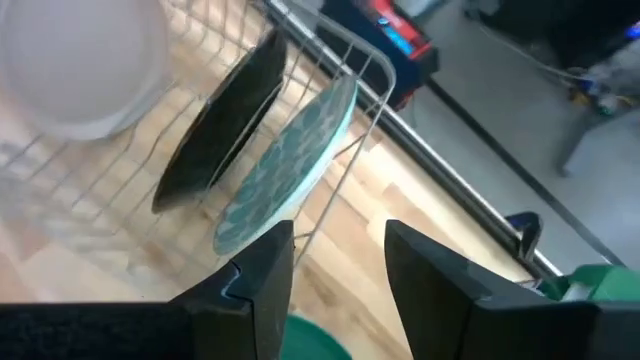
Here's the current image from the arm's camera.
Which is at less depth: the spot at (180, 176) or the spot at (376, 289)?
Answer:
the spot at (180, 176)
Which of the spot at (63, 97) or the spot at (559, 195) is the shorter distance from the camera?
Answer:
the spot at (63, 97)
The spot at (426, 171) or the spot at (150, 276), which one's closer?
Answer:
the spot at (150, 276)
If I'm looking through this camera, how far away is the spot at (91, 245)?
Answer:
352 millimetres
